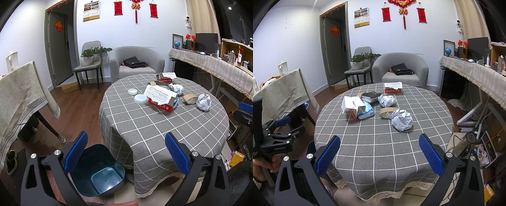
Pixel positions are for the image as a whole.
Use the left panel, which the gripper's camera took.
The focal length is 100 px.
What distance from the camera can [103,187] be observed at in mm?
433

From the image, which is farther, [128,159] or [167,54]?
[167,54]

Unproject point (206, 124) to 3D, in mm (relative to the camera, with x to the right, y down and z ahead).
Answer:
(218, 52, 189)

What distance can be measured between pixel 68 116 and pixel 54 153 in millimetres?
1149

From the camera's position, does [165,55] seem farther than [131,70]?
Yes

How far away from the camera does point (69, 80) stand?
2134 mm

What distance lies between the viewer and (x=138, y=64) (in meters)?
1.26

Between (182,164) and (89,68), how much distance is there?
1.42 metres

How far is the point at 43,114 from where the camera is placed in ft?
3.41

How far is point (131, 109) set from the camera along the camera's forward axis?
0.26m

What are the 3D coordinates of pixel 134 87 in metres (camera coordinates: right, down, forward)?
(0.032, -0.068, 0.370)

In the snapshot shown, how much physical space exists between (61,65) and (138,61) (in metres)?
2.02

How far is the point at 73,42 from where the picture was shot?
209.3 cm

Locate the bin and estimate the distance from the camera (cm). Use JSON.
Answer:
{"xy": [98, 171], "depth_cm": 52.5}

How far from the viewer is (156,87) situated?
23.7 cm

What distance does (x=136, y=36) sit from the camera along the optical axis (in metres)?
1.38

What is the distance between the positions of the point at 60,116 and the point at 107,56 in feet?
4.13

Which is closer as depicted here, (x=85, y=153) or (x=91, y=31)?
(x=85, y=153)
